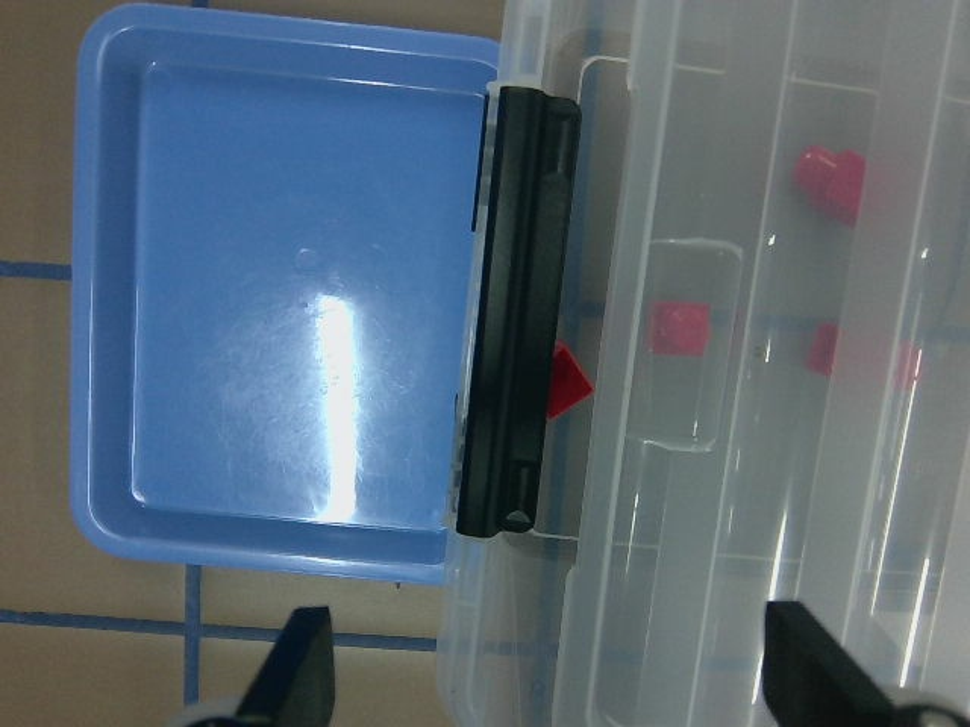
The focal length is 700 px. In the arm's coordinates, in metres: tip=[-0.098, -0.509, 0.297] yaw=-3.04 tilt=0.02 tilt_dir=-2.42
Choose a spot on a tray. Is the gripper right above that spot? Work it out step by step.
Tray: at (273, 303)
Going straight down, the gripper lands at: (517, 477)
Offset right in the image: about -0.146 m
Offset up in the image: about 0.070 m
Image right, in the arm's axes = (cos(yaw), sin(yaw)) = (cos(-3.04), sin(-3.04)) = (-0.995, -0.101)
Image up, in the arm's axes = (-sin(yaw), cos(yaw)) = (0.101, -0.995)
Move = offset right * image right + offset up * image up = -0.146 * (-0.995, -0.101) + 0.070 * (0.101, -0.995) = (0.152, -0.055) m
New position = tip + move = (-0.098, -0.509) + (0.152, -0.055) = (0.054, -0.564) m
Length of the move = sqrt(0.152^2 + (-0.055)^2) = 0.162 m
Lined up (within 0.02 m)? 0.162 >= 0.02, so no
